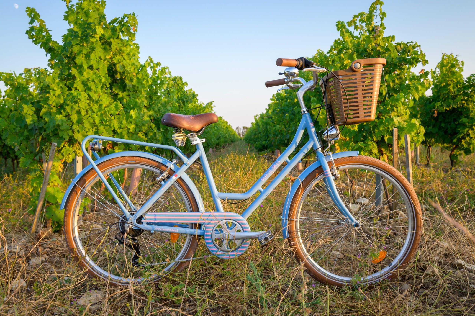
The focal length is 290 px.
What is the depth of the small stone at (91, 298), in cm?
190.1
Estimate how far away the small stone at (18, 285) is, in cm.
199.6
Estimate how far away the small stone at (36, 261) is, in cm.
244.1
